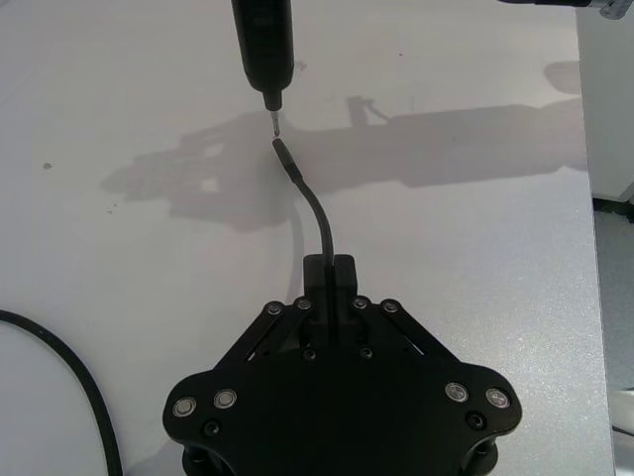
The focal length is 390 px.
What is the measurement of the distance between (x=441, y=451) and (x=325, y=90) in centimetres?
26.2

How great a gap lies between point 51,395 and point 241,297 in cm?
9.8

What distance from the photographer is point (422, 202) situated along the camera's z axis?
9.41 inches

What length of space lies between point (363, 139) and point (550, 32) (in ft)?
0.749

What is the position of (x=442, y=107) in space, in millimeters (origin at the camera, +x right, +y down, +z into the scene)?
(91, -92, 288)

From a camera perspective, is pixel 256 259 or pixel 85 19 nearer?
pixel 256 259

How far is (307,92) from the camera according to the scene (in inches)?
11.60

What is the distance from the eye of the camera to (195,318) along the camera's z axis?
0.199 meters

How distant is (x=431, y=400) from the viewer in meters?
0.101

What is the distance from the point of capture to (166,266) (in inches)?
8.40

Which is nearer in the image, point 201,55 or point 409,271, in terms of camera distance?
point 409,271

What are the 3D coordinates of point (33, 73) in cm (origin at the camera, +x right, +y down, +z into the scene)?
(-22.2, -12.3, 30.0)

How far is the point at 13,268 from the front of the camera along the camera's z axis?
0.211 meters

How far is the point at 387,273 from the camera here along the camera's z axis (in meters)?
0.211

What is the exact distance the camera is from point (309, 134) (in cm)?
26.9

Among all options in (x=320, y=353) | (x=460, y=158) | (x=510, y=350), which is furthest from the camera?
(x=460, y=158)

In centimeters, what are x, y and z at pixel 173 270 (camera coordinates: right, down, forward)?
(-7.9, 2.1, 21.2)

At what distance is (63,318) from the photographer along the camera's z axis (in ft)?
0.643

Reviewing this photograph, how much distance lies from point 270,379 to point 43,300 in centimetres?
16.0

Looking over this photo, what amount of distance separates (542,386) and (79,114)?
0.330 meters

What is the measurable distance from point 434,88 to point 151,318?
0.254m

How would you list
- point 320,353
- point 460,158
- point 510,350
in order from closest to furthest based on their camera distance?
point 320,353 → point 510,350 → point 460,158

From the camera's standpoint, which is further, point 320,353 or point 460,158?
point 460,158
